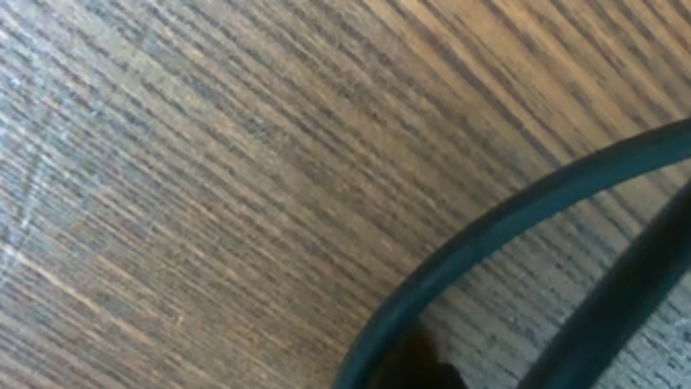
the spot at pixel x=311, y=159 camera distance = 9.1cm
the spot at pixel x=338, y=311 observed depth = 9.7cm
viewer distance to the spot at pixel x=5, y=266 = 9.5cm
distance camera to the spot at pixel x=373, y=332 = 9.5cm
